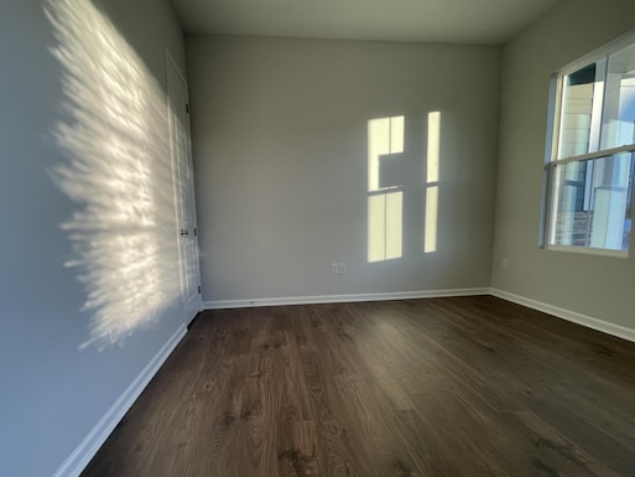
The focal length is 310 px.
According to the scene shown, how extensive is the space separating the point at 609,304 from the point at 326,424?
109 inches

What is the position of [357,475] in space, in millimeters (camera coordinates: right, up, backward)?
(155, -938, -1148)

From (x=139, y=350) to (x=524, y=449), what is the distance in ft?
6.83

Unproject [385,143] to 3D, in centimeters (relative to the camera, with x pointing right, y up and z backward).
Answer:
(80, 112, -379)

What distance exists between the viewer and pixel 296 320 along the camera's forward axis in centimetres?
307

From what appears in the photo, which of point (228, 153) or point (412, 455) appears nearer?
point (412, 455)

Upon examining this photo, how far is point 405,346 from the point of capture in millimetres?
2426

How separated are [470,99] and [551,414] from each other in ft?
11.7

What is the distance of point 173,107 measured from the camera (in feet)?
9.28

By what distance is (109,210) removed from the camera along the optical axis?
156 cm

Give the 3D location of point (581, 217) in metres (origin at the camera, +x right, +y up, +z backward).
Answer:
(2.55, 0.18, -3.09)

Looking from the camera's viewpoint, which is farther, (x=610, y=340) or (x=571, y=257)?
(x=571, y=257)

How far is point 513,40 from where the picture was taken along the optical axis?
3.81 metres

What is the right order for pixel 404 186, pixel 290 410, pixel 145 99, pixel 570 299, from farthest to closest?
pixel 404 186, pixel 570 299, pixel 145 99, pixel 290 410

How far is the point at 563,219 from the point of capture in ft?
10.7

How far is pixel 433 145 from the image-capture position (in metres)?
3.89

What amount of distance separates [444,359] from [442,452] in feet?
3.21

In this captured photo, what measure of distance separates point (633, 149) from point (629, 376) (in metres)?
1.78

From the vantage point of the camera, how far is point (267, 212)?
11.7ft

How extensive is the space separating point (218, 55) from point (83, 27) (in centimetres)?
227

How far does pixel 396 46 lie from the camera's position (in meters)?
3.76

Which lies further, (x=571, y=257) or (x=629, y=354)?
(x=571, y=257)

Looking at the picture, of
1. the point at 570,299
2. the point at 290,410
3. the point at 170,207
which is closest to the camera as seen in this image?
the point at 290,410
